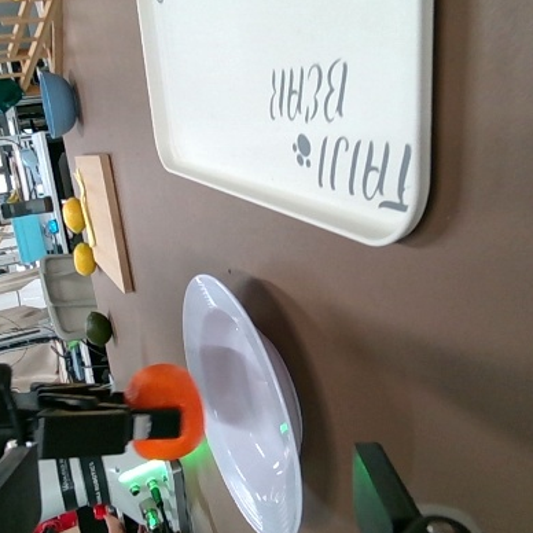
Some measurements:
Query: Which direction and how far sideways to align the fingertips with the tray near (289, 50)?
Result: 44 millimetres to the right.
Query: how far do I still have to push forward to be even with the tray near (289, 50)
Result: About 157 millimetres.
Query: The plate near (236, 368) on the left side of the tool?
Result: No.
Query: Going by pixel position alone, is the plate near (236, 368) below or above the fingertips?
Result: Above.
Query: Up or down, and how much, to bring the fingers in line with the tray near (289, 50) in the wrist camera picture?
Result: 161 millimetres up.
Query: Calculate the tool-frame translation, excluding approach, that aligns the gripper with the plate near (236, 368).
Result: 17 millimetres to the right, 75 millimetres down.
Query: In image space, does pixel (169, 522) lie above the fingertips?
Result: No.
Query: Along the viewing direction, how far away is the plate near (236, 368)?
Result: About 475 millimetres.
